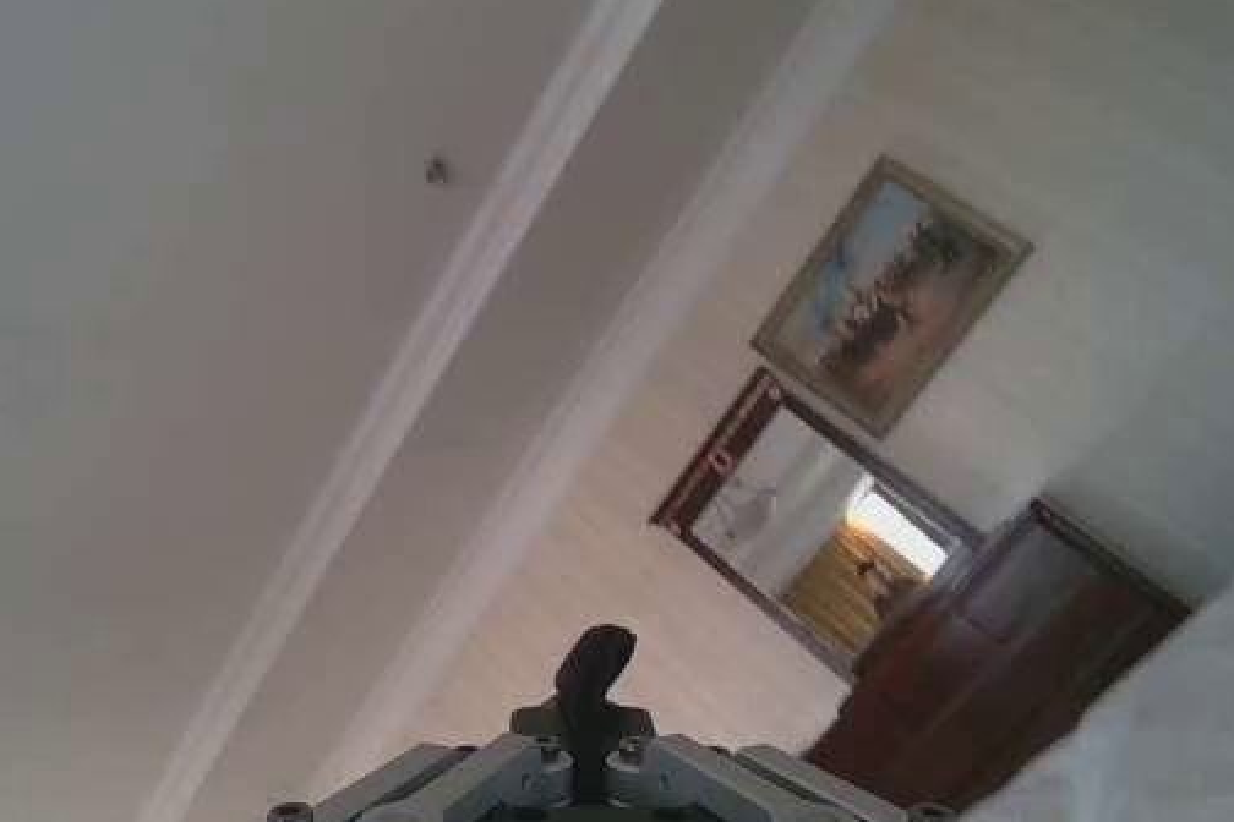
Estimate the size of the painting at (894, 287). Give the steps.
Physical size ≈ 78.4 cm
Edges: (819, 392), (957, 201)
Size in pixels = √((957 − 819)² + (392 − 201)²) = 236 px
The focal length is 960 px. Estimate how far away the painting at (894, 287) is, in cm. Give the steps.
Distance from the camera = focal length × physical size / size in pixels = 960 × 78.4 / 236 = 318.9 cm
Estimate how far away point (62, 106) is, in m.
1.825
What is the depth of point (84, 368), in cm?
225.2
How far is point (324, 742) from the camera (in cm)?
451.9
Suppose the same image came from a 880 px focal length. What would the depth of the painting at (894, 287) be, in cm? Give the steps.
Distance from the camera = focal length × physical size / size in pixels = 880 × 78.4 / 236 = 292.3 cm
